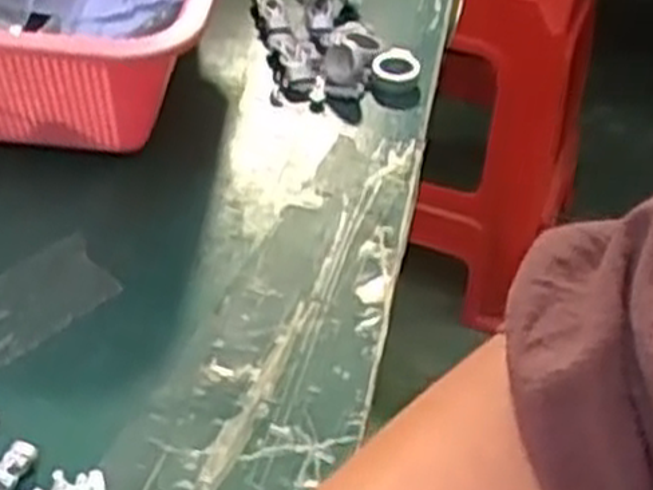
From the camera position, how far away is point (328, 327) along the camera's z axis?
43.5cm

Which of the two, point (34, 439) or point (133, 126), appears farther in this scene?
point (133, 126)

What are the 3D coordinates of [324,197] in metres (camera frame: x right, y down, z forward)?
(-0.001, -0.022, 0.492)

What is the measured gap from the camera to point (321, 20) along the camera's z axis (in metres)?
0.602

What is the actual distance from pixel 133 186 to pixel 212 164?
0.044m

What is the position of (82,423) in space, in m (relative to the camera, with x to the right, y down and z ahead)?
(-0.092, 0.067, 0.385)

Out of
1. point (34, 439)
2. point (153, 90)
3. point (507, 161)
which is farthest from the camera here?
point (507, 161)

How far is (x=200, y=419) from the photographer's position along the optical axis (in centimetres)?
39.6

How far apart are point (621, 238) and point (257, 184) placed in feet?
0.709

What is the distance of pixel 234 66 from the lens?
22.50 inches

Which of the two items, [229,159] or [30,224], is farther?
[229,159]

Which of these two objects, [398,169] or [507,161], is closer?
[398,169]

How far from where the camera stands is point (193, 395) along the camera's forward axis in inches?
15.84

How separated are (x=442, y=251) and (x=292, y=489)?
3.366 ft

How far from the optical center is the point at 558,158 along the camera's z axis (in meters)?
1.421

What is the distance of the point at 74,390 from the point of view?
1.311ft

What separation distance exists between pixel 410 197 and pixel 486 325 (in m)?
0.976

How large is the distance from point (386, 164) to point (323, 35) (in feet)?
0.346

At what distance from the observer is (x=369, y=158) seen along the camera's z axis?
52.5 centimetres

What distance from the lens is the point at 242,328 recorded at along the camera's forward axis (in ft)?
1.416

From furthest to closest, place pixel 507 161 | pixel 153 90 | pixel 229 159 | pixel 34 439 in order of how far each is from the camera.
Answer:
pixel 507 161, pixel 229 159, pixel 153 90, pixel 34 439

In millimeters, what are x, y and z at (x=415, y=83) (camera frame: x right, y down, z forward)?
(47, -86, 567)

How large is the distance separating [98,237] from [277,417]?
0.409 ft
